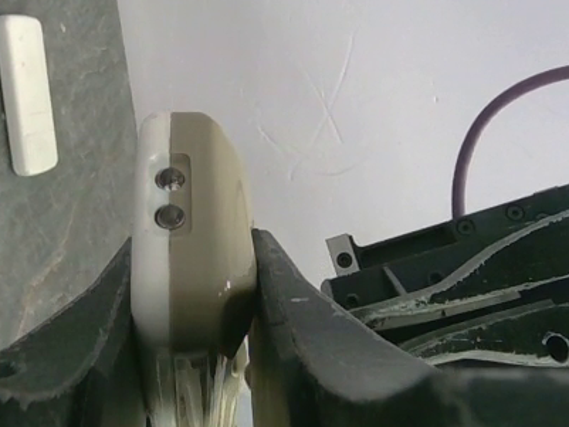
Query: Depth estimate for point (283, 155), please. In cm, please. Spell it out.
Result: Seventy-nine centimetres.
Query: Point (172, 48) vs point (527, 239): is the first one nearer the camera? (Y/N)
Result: N.
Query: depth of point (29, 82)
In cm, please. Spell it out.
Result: Forty-nine centimetres.
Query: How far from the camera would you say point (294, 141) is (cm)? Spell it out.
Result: Seventy-nine centimetres.
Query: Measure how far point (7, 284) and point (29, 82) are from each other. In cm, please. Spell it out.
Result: Seventeen centimetres.
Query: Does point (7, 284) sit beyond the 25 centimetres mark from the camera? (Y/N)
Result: Y.
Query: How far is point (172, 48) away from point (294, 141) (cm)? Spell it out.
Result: Twenty centimetres.
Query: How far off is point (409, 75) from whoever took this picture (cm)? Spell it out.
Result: Seventy-four centimetres.
